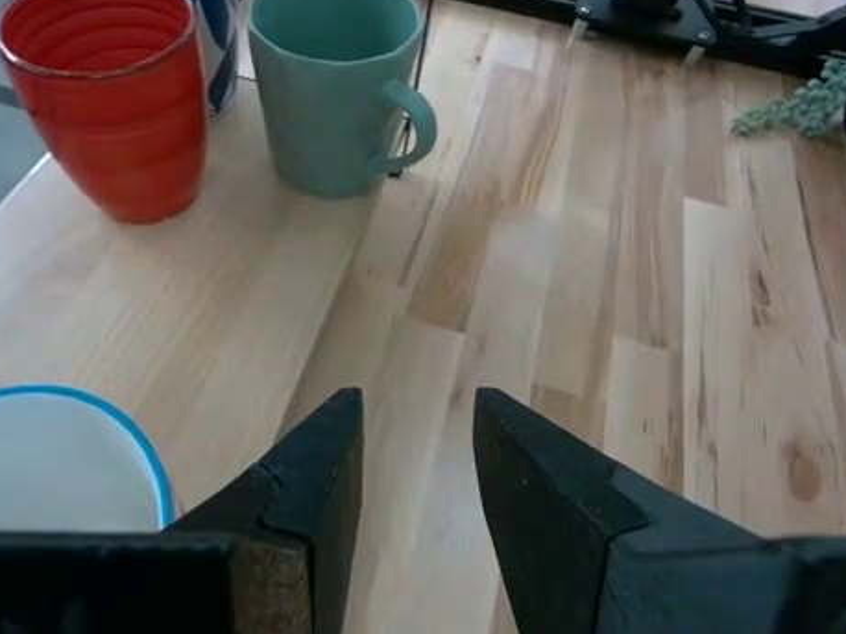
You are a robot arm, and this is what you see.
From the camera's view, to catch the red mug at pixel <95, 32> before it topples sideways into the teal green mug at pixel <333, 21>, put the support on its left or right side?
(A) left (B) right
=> B
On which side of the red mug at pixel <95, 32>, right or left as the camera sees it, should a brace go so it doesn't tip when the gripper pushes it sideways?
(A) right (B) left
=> B
